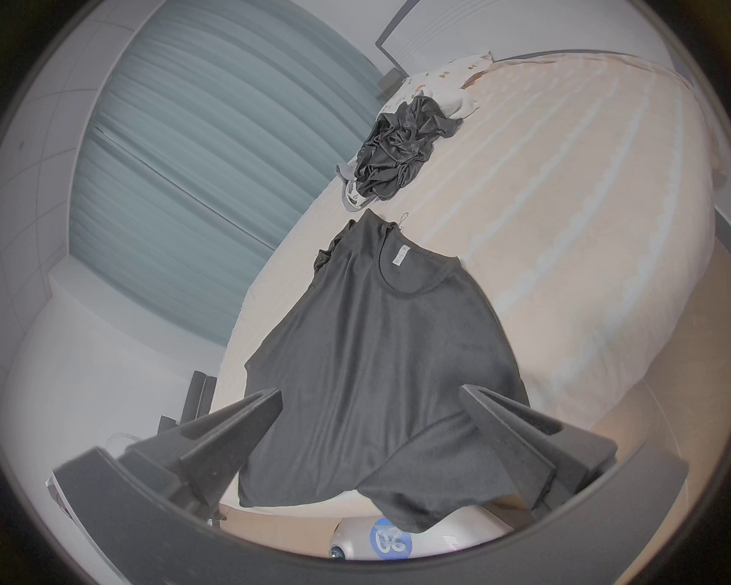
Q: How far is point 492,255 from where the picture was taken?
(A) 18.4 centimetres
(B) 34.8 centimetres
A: A
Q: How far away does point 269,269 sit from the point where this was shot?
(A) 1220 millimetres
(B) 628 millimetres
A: A
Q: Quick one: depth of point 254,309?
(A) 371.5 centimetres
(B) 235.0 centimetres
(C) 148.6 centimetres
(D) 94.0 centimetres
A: D
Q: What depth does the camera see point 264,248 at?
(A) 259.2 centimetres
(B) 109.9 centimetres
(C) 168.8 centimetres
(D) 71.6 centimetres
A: C
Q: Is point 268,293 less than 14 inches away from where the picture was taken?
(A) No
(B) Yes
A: A
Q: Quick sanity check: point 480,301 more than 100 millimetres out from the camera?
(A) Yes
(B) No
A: A
